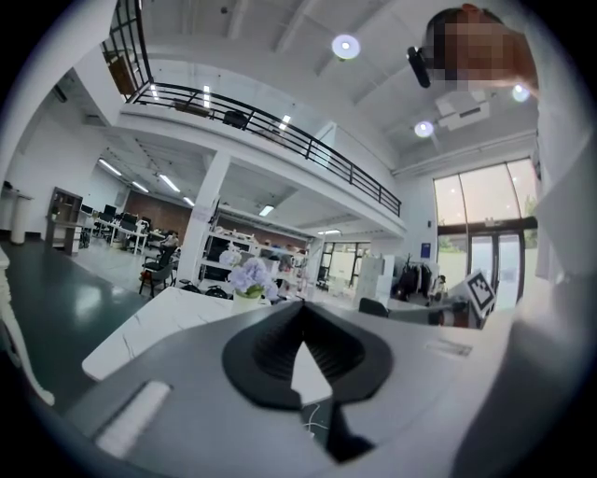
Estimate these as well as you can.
Comparing the flowers at x=250, y=277 with pixel x=236, y=121, the nearer to the camera is the flowers at x=250, y=277.
distance from pixel x=250, y=190 to the flowers at x=250, y=277 is roughly 377cm
Looking through the camera, pixel x=411, y=159 is about 415cm away.
